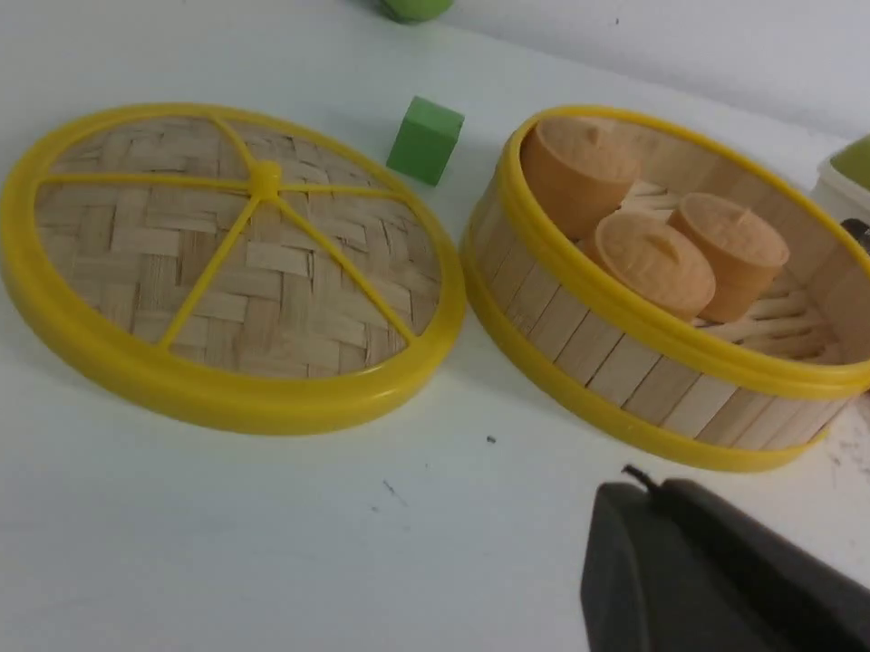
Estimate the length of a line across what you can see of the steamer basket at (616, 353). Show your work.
True size ≈ 19.1 cm
Edge pixels: (490, 184), (850, 399)
Apparent size = sqrt((850 - 490)^2 + (399 - 184)^2) = 419 px
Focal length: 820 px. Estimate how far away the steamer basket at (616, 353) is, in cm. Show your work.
Depth = focal length * true size / apparent size = 820 * 19.1 / 419 = 37.4 cm
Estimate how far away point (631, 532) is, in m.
0.100
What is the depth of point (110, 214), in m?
0.351
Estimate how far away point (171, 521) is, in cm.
28.6
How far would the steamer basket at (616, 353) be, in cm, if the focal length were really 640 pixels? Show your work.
Depth = focal length * true size / apparent size = 640 * 19.1 / 419 = 29.2 cm
